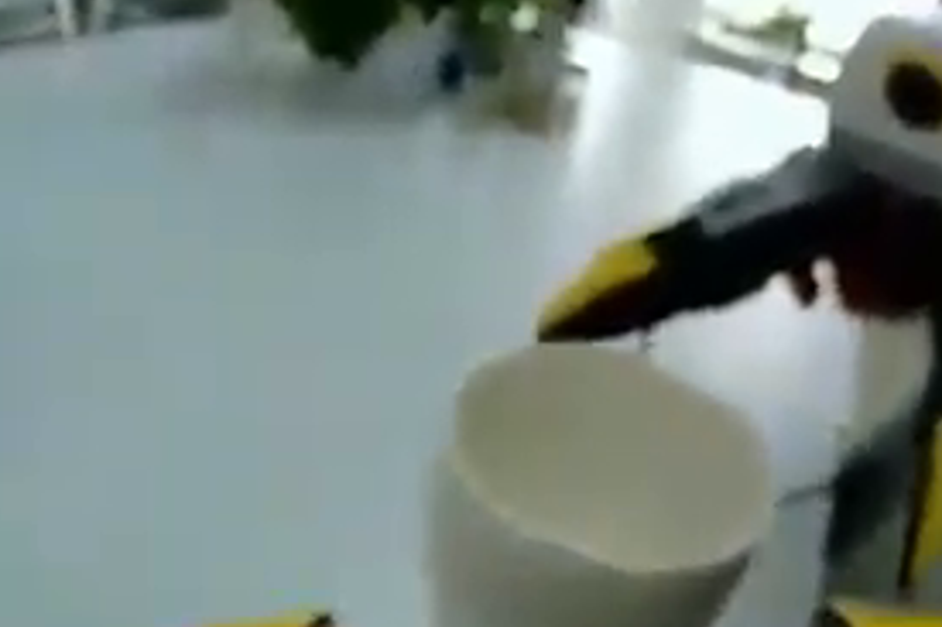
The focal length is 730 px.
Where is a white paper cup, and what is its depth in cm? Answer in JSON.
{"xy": [539, 604], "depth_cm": 13.0}
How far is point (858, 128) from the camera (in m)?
0.221
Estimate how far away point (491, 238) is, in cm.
53.1
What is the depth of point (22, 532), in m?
0.205
